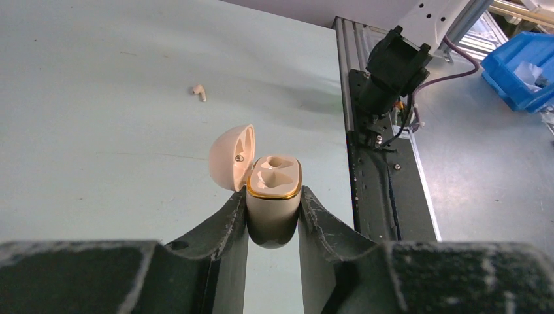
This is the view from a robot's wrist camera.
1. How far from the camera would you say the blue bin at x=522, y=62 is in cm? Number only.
69.9
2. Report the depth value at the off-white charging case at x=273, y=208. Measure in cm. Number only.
10.8
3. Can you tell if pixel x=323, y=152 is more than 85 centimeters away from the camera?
no
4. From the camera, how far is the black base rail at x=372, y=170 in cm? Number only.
44.6
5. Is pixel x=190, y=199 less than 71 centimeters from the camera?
yes
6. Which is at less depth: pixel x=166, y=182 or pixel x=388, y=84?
pixel x=166, y=182
